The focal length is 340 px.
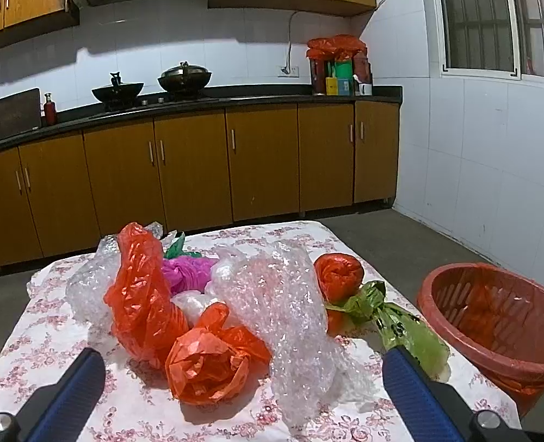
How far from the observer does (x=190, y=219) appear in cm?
179.2

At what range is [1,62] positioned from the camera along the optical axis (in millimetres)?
1503

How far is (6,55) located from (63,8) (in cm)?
63.9

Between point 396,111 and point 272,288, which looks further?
point 396,111

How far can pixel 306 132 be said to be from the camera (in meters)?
1.860

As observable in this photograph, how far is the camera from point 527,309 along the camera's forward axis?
434 millimetres

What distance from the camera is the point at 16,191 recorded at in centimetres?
137.9

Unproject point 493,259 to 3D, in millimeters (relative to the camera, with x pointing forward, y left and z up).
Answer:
(1473, -1174, -166)

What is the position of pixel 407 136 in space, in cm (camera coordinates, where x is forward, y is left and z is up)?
(201.2, -88.1, 56.7)

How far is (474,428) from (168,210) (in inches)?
70.00

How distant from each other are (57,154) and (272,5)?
5.509 ft

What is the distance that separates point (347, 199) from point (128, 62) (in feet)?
5.506

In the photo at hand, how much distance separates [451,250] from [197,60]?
76.27 inches

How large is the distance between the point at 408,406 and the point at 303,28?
257.5 centimetres

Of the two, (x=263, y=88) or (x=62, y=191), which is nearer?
(x=62, y=191)

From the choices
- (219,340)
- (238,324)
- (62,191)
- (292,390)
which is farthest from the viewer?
(62,191)

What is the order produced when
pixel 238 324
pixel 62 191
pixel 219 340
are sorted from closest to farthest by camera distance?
pixel 219 340, pixel 238 324, pixel 62 191

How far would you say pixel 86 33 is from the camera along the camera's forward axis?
1691mm

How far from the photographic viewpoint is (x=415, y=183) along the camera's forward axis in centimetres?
201.1

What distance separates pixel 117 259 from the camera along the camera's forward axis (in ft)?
1.135

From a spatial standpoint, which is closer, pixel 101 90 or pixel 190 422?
pixel 190 422

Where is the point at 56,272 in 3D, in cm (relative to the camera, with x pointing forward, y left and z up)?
(51.2, 39.2, -8.4)

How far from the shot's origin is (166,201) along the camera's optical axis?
1713 millimetres
